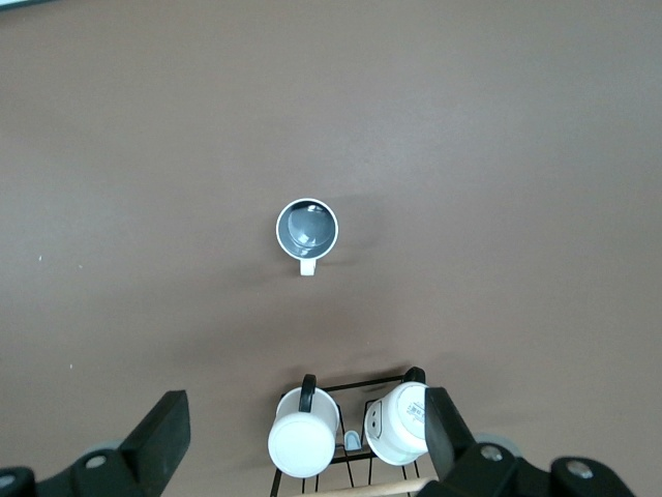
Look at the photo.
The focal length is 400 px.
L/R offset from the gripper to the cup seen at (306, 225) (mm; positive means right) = -25
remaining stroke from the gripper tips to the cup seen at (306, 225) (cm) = 44.4
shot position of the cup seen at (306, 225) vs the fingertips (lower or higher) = higher
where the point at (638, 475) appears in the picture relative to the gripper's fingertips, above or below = below
